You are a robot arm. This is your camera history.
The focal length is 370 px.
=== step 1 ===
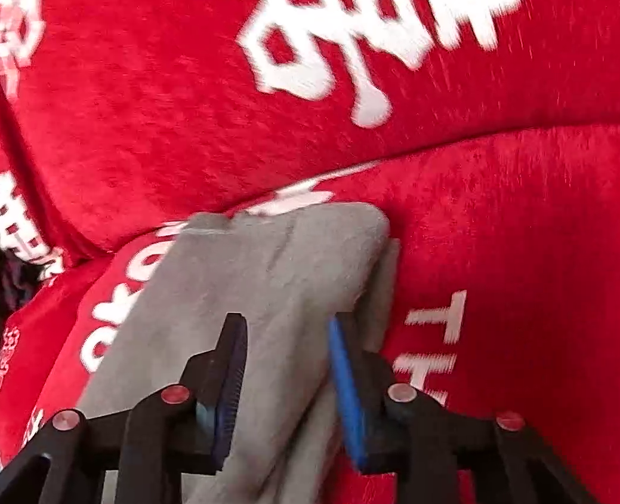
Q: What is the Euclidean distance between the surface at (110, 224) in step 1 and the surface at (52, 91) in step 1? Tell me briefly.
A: I'd say 8.4 inches.
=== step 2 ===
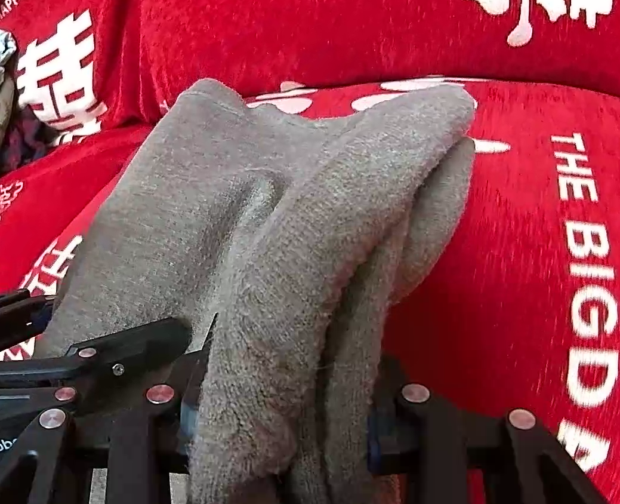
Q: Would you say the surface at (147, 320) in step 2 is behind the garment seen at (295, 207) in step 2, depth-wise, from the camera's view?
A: Yes.
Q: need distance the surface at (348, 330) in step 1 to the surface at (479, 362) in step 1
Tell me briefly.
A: That's roughly 3.7 inches.
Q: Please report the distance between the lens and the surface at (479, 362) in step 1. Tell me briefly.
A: The surface at (479, 362) in step 1 sits about 6.4 inches away.
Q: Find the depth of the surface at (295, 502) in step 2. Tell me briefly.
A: 2.9 inches, roughly.
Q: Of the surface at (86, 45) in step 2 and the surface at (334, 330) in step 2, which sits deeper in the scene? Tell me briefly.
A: The surface at (86, 45) in step 2 is more distant.
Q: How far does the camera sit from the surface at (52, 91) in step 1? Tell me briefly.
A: 12.2 inches, roughly.
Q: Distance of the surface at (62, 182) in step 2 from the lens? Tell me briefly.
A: 20.3 inches or so.
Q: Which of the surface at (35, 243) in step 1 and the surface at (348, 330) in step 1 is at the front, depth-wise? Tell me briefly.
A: The surface at (348, 330) in step 1.
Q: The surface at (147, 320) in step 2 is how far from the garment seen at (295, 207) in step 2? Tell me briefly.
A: approx 3.4 inches
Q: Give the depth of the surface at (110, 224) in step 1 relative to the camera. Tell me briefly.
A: Estimated at 18.5 inches.
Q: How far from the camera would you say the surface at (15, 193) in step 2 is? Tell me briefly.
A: It's roughly 21.6 inches from the lens.
